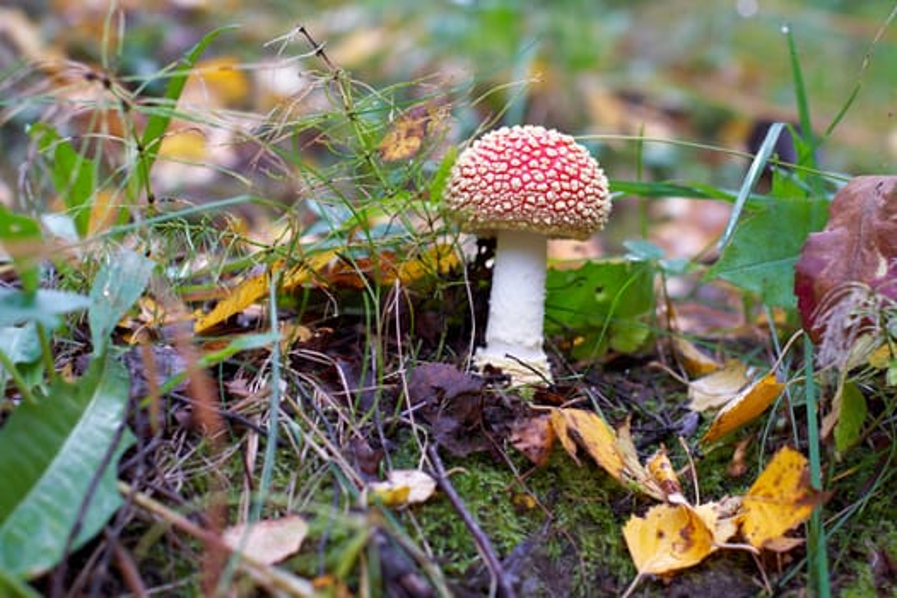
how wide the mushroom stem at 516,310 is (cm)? 2.5
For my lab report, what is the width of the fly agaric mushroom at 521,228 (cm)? 6.8
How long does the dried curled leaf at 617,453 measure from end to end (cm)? 6.4
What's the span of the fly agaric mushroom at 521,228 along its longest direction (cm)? 11.3
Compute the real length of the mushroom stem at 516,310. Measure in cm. 7.0
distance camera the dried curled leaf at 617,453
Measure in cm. 50.1
